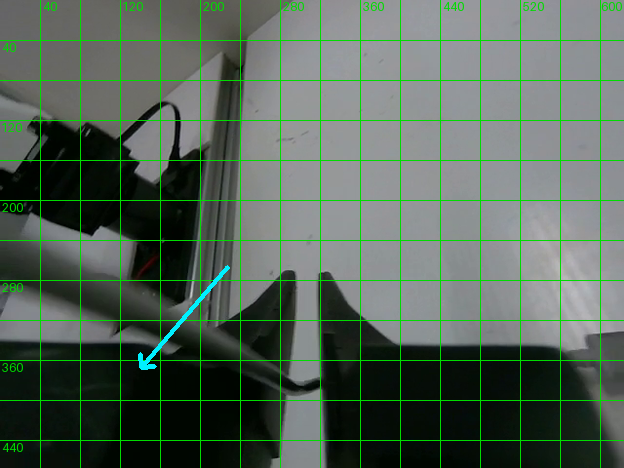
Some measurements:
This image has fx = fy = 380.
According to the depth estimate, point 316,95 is 14.9 inches from the camera.
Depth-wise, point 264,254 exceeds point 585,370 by 6.2 inches.
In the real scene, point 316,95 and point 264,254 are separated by 6.7 inches, point to point.
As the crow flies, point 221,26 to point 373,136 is 14.4 inches.
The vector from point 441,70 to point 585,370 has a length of 8.8 inches.
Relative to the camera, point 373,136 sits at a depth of 11.9 inches.
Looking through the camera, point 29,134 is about 11.6 inches away.
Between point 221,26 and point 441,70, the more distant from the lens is point 221,26.
